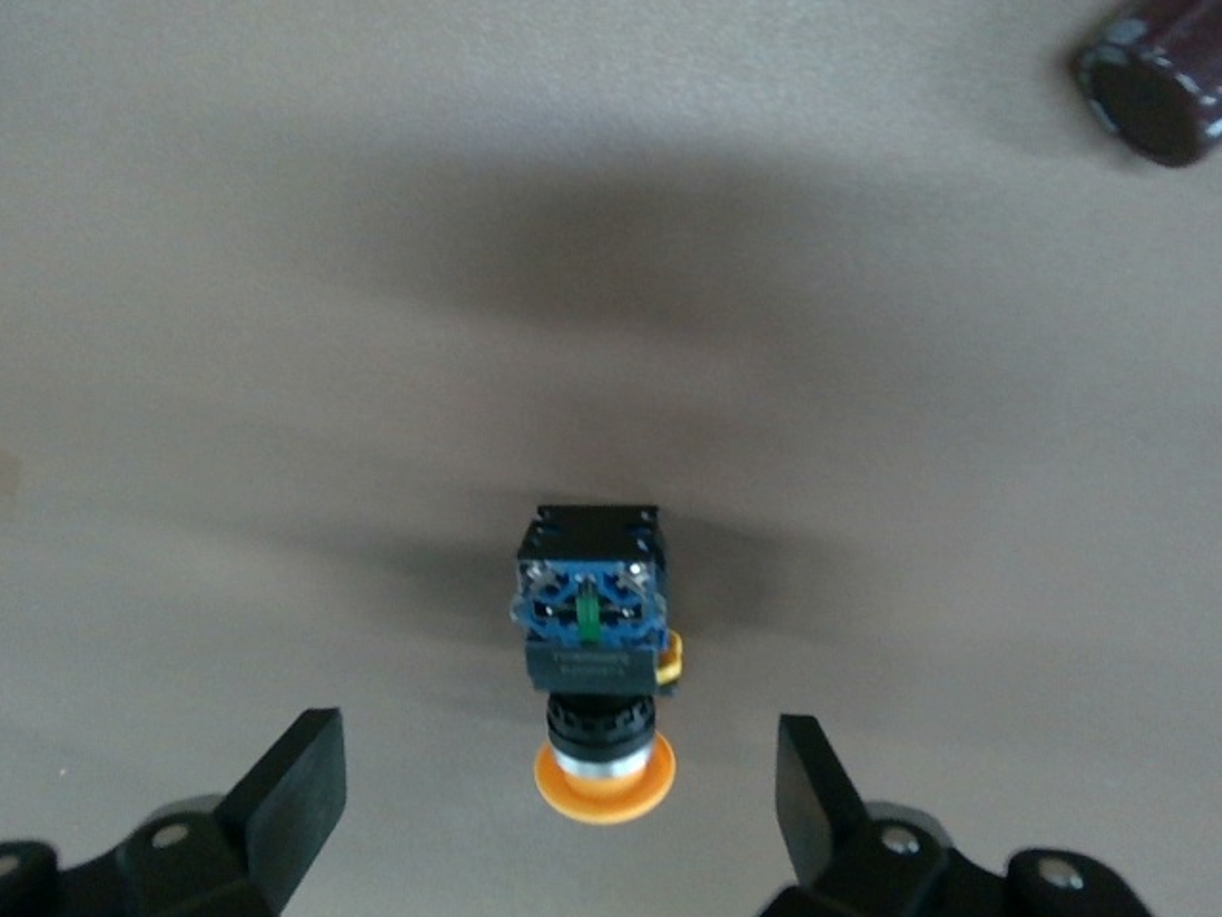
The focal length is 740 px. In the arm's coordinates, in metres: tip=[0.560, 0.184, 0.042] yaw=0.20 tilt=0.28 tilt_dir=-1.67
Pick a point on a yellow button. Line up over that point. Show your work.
Yellow button: pixel (596, 660)
Spot straight below the gripper: (577, 675)
Offset right in the image ≈ 0.004 m
Offset up in the image ≈ 0.005 m
Image right, in the arm's axes = (cos(yaw), sin(yaw)) = (cos(0.20), sin(0.20)) = (0.980, 0.199)
Image up, in the arm's axes = (-sin(yaw), cos(yaw)) = (-0.199, 0.980)
Move = offset right × image right + offset up × image up = 0.004 × (0.980, 0.199) + 0.005 × (-0.199, 0.980) = (0.003, 0.006) m
Goal = tip + move = (0.560, 0.184) + (0.003, 0.006) = (0.563, 0.190) m
Distance to move = √(0.003² + 0.006²) = 0.007 m
Lined up already (within 0.02 m)? 0.007 < 0.02, so yes
